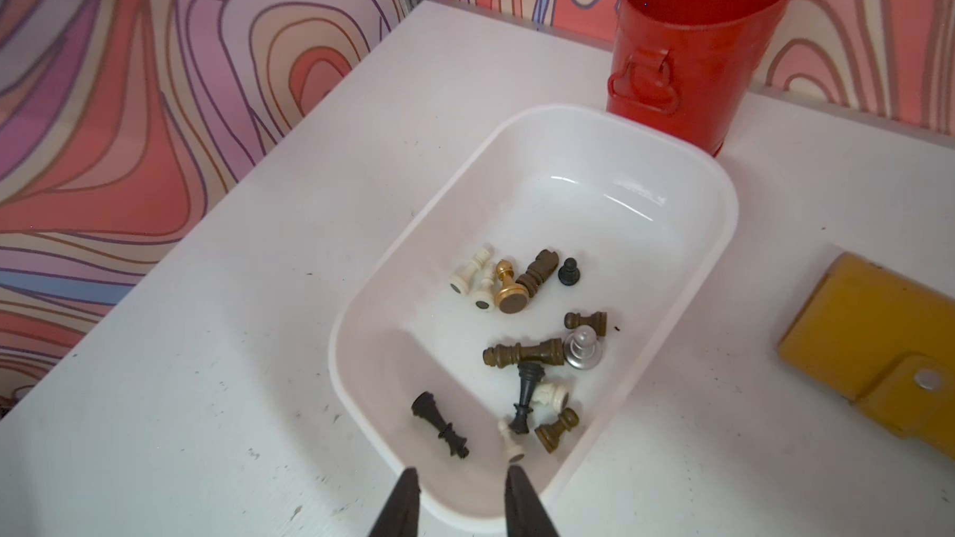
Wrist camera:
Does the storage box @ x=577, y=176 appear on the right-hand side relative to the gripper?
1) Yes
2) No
1
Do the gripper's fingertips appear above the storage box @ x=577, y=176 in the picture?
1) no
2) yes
1
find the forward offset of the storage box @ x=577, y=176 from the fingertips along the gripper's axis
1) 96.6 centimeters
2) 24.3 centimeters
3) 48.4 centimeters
2
